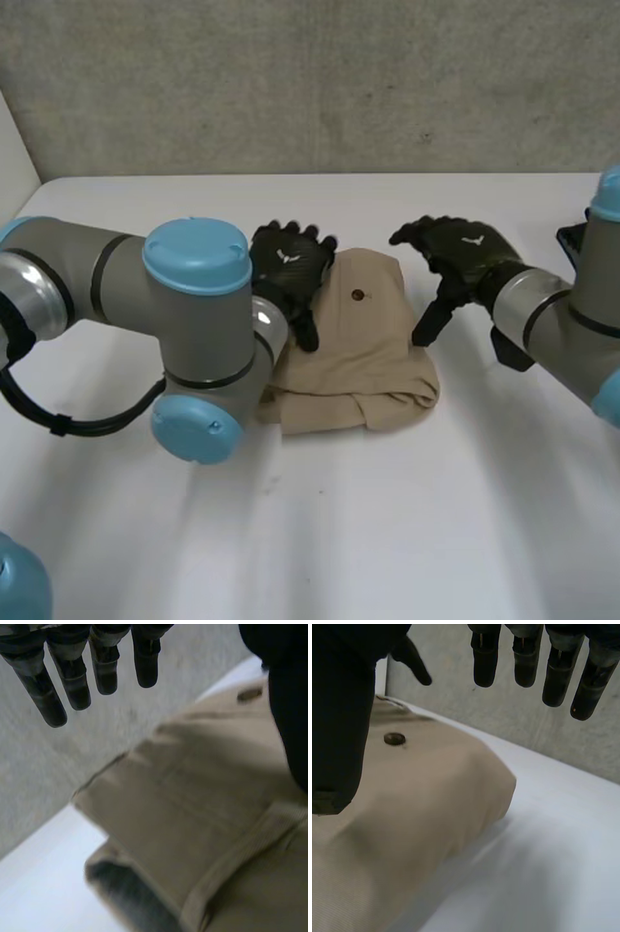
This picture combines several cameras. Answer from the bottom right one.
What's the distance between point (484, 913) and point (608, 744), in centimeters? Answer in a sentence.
distance from point (484, 913) to point (608, 744) is roughly 47.8 centimeters
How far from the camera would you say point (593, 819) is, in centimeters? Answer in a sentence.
Point (593, 819) lies at roughly 34.2 centimeters from the camera.
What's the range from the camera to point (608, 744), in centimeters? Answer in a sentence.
The camera sees point (608, 744) at a depth of 52.1 centimeters.
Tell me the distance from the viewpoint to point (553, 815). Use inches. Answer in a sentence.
Point (553, 815) sits 12.9 inches from the camera.
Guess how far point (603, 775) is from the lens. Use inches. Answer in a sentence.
Point (603, 775) has a depth from the camera of 21.2 inches.
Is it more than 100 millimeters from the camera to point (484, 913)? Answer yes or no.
yes
